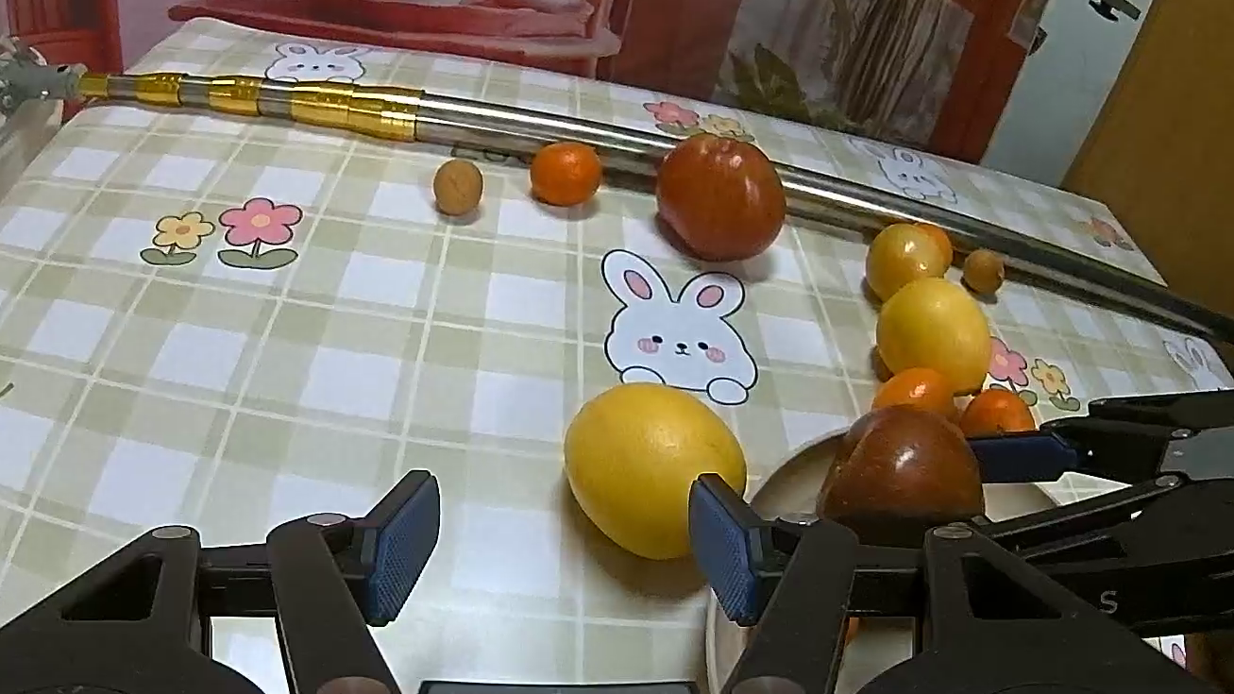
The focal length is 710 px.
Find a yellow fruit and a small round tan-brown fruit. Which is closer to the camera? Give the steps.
Yellow fruit: at (639, 446), depth ≈ 20.6 cm
Small round tan-brown fruit: at (456, 185), depth ≈ 33.5 cm
Comparison: 20.6 < 33.5
Answer: yellow fruit
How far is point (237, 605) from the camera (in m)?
0.086
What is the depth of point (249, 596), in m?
0.087
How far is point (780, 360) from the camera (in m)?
0.313
